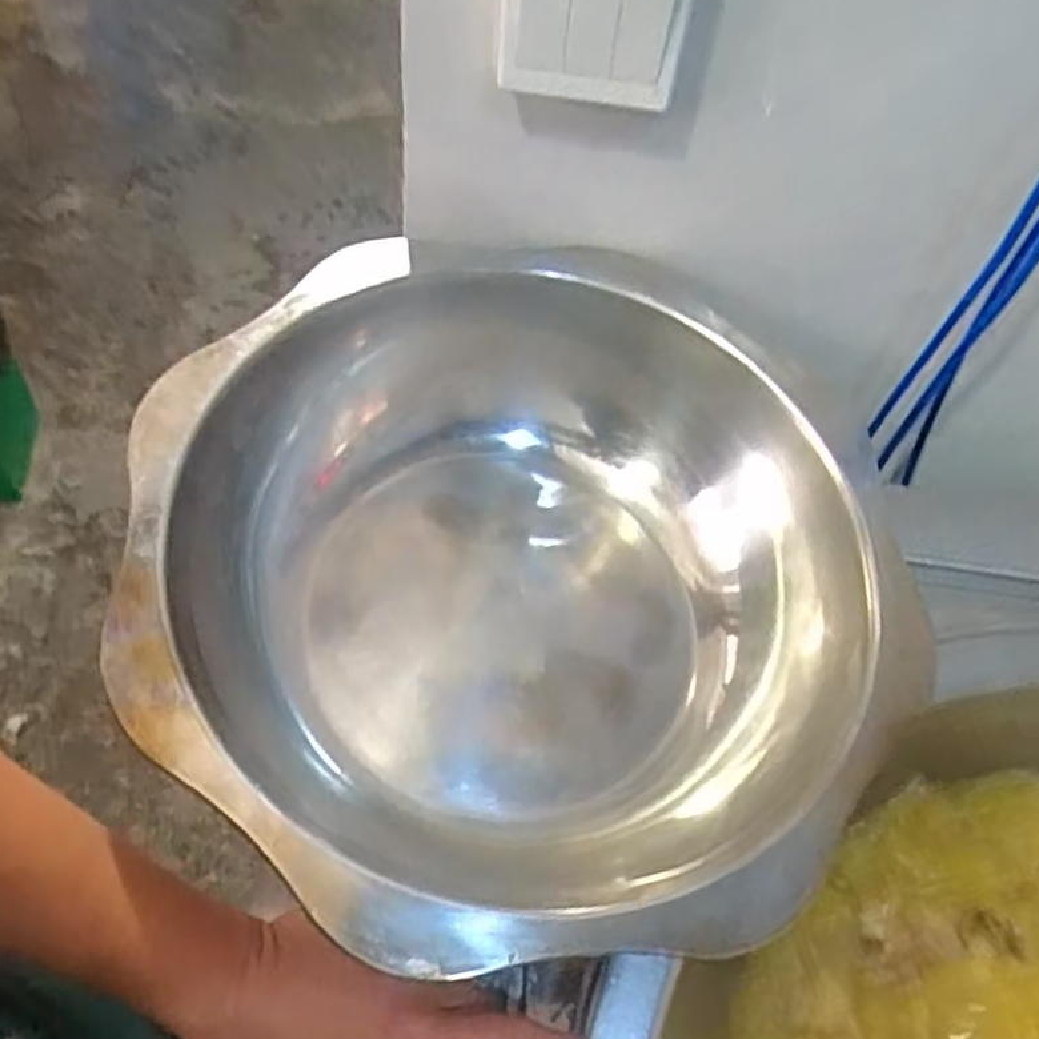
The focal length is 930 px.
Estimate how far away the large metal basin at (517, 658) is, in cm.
49.3
